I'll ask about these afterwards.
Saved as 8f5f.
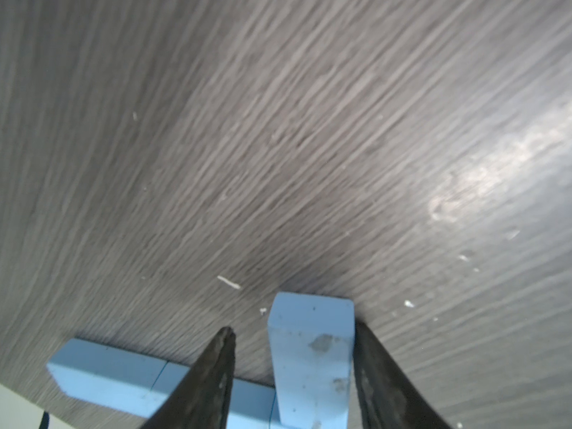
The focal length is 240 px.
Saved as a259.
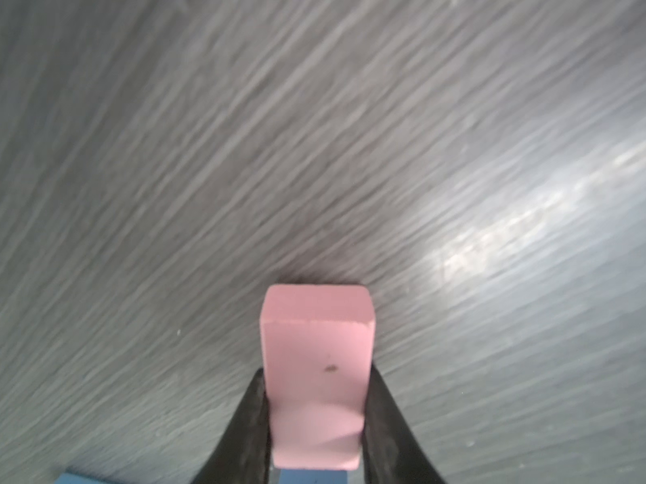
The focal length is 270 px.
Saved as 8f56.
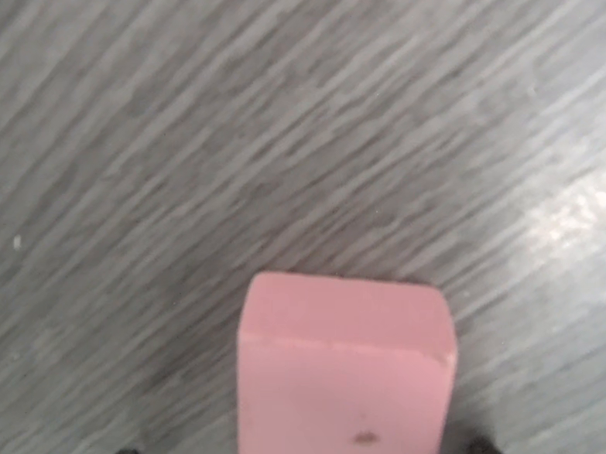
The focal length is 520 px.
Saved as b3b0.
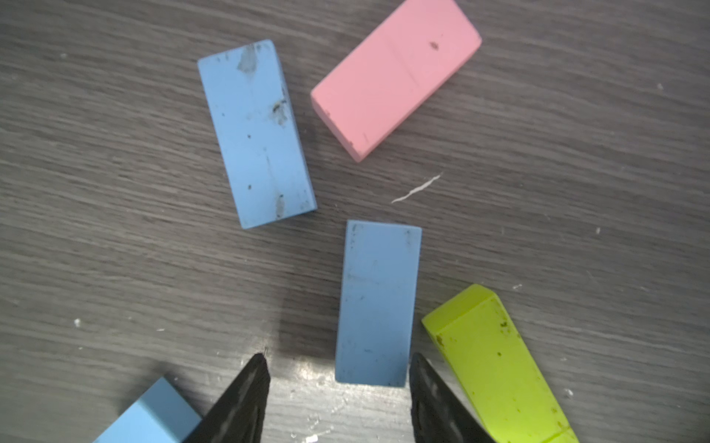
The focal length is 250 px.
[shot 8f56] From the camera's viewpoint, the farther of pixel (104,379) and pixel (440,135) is pixel (104,379).
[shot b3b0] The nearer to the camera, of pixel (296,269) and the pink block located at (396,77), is the pink block located at (396,77).
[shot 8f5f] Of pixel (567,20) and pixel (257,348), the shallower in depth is pixel (567,20).
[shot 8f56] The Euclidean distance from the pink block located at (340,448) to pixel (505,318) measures 3.1 cm.
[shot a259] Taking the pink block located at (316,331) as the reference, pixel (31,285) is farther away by 2.2 cm.
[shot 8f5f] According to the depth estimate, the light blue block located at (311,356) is 8.3 cm from the camera.
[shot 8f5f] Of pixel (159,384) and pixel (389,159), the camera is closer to pixel (389,159).
